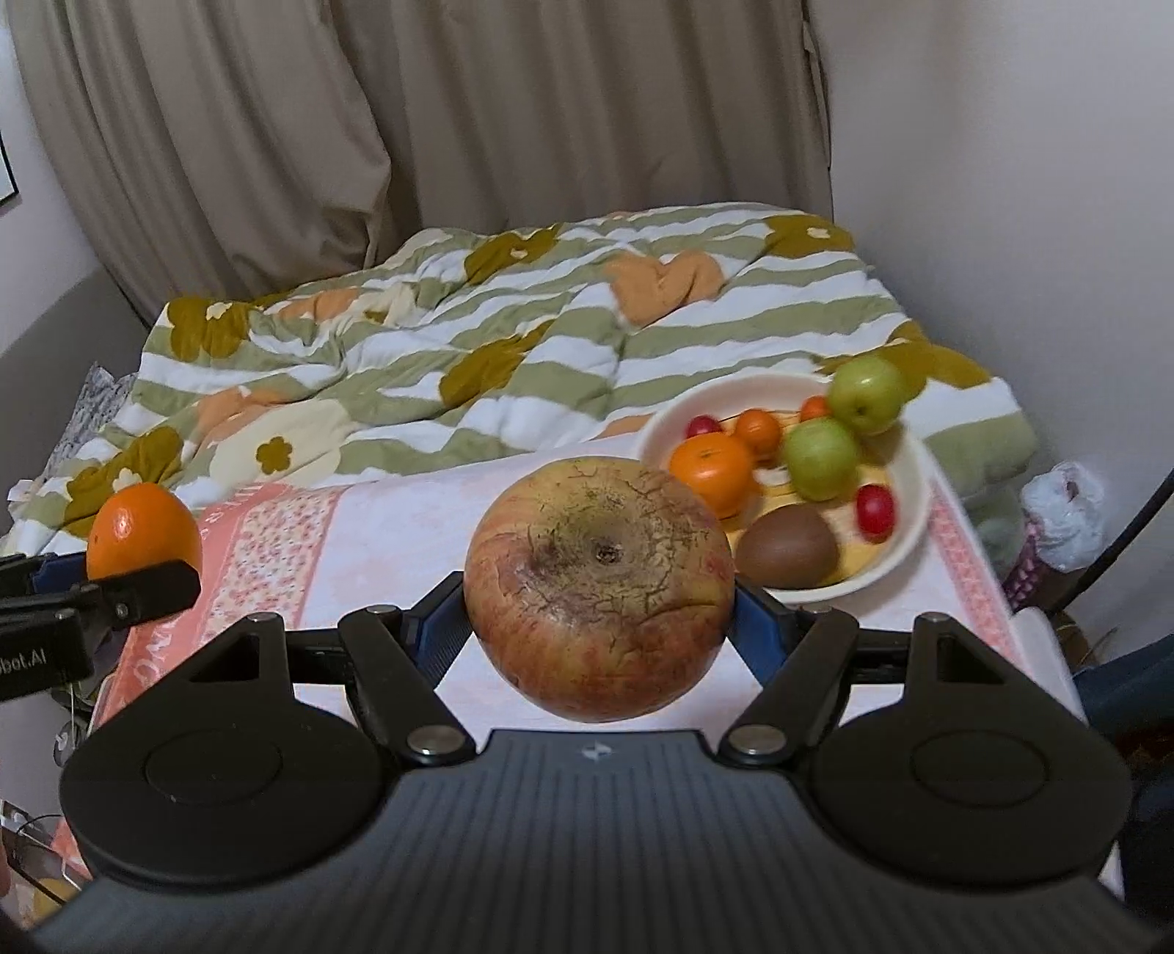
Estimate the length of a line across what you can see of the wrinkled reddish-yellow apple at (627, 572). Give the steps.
True span ≈ 6.0 cm
Edges: (487, 655), (716, 521)
Span in pixels = sqrt((716 - 487)^2 + (655 - 521)^2) = 265 px
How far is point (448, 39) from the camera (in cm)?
102.4
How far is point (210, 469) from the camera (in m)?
0.77
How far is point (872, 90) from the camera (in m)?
0.84
